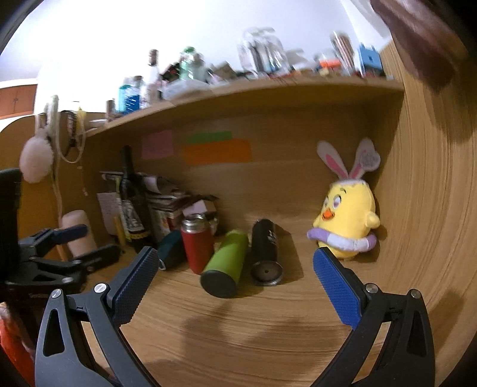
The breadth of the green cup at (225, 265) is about 6.4 centimetres.
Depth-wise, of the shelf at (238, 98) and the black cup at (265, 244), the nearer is the shelf.
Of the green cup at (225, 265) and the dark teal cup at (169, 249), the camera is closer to the green cup.
